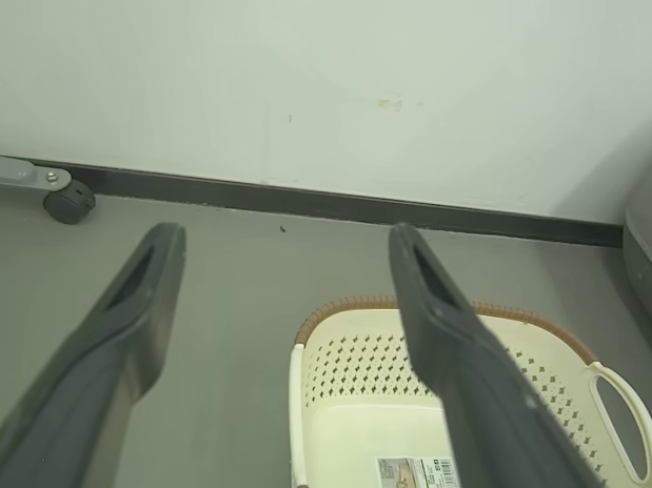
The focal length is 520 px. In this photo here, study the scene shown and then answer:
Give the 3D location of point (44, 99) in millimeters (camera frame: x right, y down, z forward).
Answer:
(-381, -197, 653)

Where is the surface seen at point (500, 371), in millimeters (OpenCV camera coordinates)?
(28, 21, 86)

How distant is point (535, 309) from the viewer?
0.761 metres

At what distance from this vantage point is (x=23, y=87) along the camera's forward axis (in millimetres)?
638

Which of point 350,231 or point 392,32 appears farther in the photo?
point 350,231

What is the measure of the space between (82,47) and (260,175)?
0.971ft

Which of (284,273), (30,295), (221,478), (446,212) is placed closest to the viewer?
(221,478)

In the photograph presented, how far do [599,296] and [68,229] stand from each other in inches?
31.29

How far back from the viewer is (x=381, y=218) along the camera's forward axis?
817mm

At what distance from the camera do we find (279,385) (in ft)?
1.968

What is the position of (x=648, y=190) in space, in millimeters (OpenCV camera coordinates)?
(447, -74, 733)

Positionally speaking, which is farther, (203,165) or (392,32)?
(203,165)

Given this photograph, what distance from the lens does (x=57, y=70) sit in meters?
0.627

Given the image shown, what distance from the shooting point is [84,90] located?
0.648 meters

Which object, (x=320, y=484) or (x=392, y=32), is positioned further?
(x=392, y=32)

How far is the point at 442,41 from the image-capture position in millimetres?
632

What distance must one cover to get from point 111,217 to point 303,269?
0.297 meters

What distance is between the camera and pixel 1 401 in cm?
51.9

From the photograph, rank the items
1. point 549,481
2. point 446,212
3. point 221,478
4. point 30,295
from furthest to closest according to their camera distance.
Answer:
point 446,212
point 30,295
point 221,478
point 549,481

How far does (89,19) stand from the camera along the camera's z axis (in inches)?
22.98

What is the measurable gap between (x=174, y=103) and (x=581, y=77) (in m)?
0.537

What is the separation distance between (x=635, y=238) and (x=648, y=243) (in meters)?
0.024

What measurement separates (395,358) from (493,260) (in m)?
0.321
